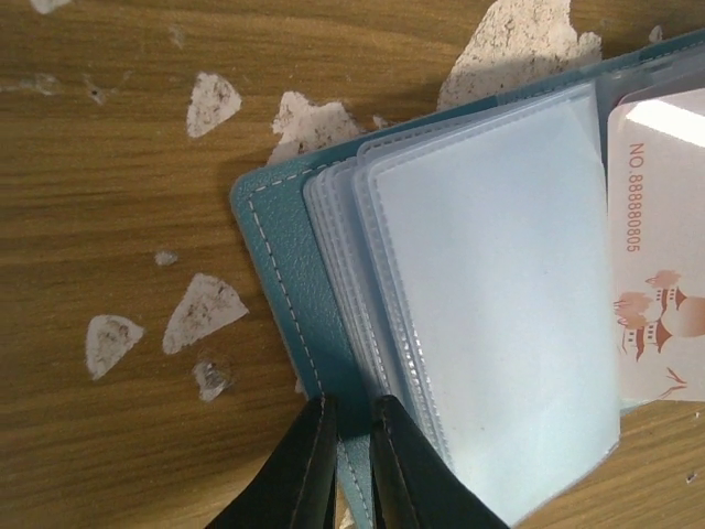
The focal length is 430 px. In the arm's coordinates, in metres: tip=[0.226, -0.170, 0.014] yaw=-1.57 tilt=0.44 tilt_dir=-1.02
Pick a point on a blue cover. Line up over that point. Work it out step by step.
Blue cover: pixel (268, 195)
Spot straight below the gripper: (354, 424)
Gap right in the image ≈ -0.016 m
Gap up in the image ≈ 0.050 m
Image right, in the arm's axes = (cos(yaw), sin(yaw)) = (cos(-1.57), sin(-1.57)) = (0.001, -1.000)
Image up, in the arm's axes = (-sin(yaw), cos(yaw)) = (1.000, 0.001)
Move = gap right × image right + gap up × image up = -0.016 × (0.001, -1.000) + 0.050 × (1.000, 0.001) = (0.050, 0.016) m
Goal = tip + move = (0.226, -0.170) + (0.050, 0.016) = (0.276, -0.154) m
Distance to move = √(0.050² + 0.016²) = 0.052 m
Lined up before the move (within 0.02 m)? 0.052 ≥ 0.02, so no
